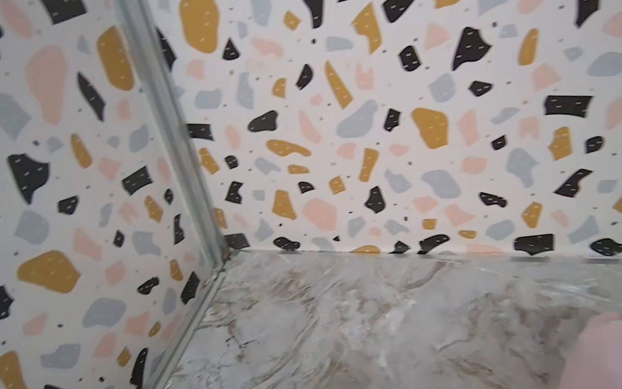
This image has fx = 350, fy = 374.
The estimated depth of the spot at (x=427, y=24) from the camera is 0.442 metres.
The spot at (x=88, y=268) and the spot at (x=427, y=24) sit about 0.471 metres from each other.
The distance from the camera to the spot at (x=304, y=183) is 0.564 metres.
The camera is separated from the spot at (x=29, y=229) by 0.349 metres.
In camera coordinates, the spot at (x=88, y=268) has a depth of 0.405 metres.
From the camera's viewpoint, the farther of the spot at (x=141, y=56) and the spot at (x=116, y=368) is the spot at (x=141, y=56).
